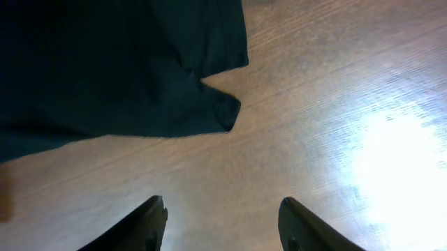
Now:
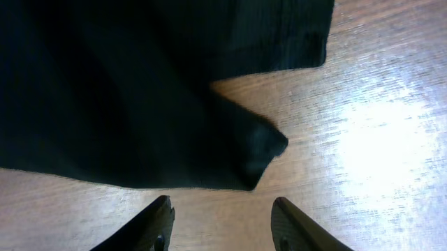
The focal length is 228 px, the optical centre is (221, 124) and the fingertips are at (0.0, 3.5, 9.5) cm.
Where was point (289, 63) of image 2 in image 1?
[233, 66]
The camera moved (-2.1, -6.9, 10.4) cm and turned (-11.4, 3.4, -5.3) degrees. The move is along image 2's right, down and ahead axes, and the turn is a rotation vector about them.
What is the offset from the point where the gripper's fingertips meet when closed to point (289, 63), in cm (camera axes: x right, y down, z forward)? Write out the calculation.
Same point in image 1: (233, 66)
Lens distortion: small
Corrected for the turn = (233, 66) rotated by (11.4, -3.4, 5.3) degrees = (228, 16)
Shift in x = 228 - 289 = -61 px
Pixels from centre = 228 - 221 = 7 px
Depth = (focal length * move right - pixels from centre * move ahead) / shift = (228 * (-2.1) - 7 * 10.4) / (-61) = (-478.8 - 72.8) / (-61) = -551.6 / (-61) = 9.0 cm
Right of the camera = (x - centre x) * depth / focal length = (289 - 221) * 9.0 / 228 = 2.7 cm
Down from the camera = (y - centre y) * depth / focal length = (63 - 124) * 9.0 / 228 = -2.4 cm
From the fingertips = (right, down, depth) - fingertips = (2.7, -2.4, 9.0) - (0.0, 3.5, 9.5) = (2.7, -5.9, -0.5) cm
Is that point where the fingertips would close? no
